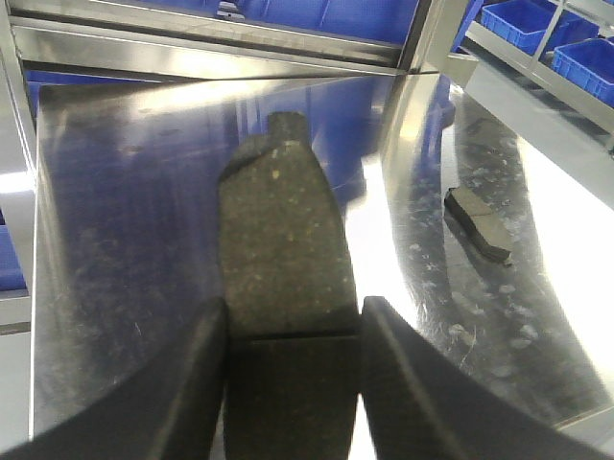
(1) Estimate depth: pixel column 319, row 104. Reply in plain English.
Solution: Pixel column 319, row 104 appears at a camera distance of 65.5 centimeters.
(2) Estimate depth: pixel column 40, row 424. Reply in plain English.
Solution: Pixel column 40, row 424 appears at a camera distance of 29.1 centimeters.
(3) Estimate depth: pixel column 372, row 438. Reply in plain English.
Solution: Pixel column 372, row 438 appears at a camera distance of 10.7 centimeters.
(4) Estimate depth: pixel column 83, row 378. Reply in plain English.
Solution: Pixel column 83, row 378 appears at a camera distance of 31.6 centimeters.
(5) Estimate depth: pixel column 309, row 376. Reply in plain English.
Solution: Pixel column 309, row 376 appears at a camera distance of 11.3 centimeters.
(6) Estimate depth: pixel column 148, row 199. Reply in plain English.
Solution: Pixel column 148, row 199 appears at a camera distance of 45.5 centimeters.
